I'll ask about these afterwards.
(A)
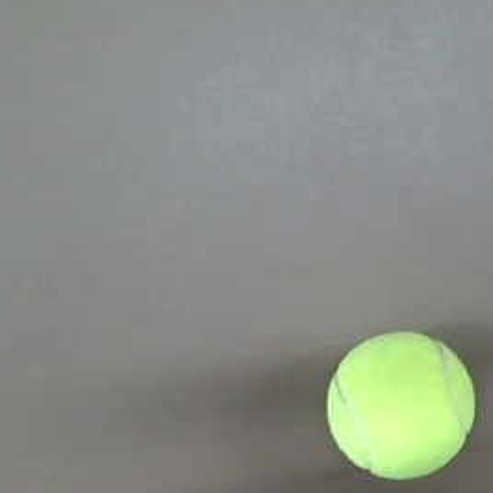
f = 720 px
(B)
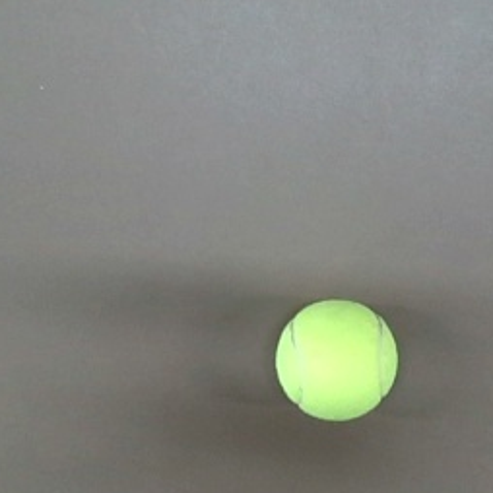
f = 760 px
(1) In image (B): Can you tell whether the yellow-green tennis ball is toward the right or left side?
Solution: right
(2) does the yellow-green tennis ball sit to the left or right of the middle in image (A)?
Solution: right
